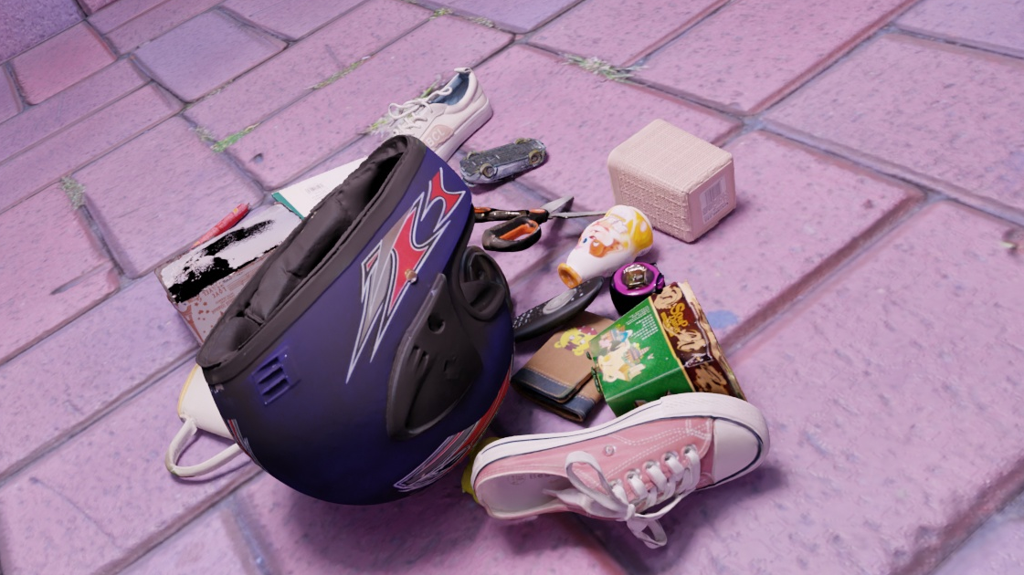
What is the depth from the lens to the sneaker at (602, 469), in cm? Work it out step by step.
Edges: (477, 501), (767, 426)
Physical size across the view ≈ 23.5 cm
Size in the image = √((767 - 477)² + (501 - 426)²) = 300 px
Focal length ≈ 840 px
Depth = focal length × physical size / size in the image = 840 × 23.5 / 300 = 65.8 cm
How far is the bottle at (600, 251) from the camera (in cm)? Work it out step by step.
Edges: (558, 274), (649, 219)
Physical size across the view ≈ 11.4 cm
Size in the image = √((649 - 558)² + (274 - 219)²) = 106 px
Depth = focal length × physical size / size in the image = 840 × 11.4 / 106 = 90.3 cm
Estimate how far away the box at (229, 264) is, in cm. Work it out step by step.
Edges: (283, 205), (186, 324)
Physical size across the view ≈ 19.0 cm
Size in the image = √((283 - 186)² + (324 - 205)²) = 154 px
Depth = focal length × physical size / size in the image = 840 × 19.0 / 154 = 103.6 cm
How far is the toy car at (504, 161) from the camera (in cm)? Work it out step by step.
Edges: (461, 174), (546, 149)
Physical size across the view ≈ 11.9 cm
Size in the image = √((546 - 461)² + (174 - 149)²) = 89 px
Depth = focal length × physical size / size in the image = 840 × 11.9 / 89 = 112.3 cm
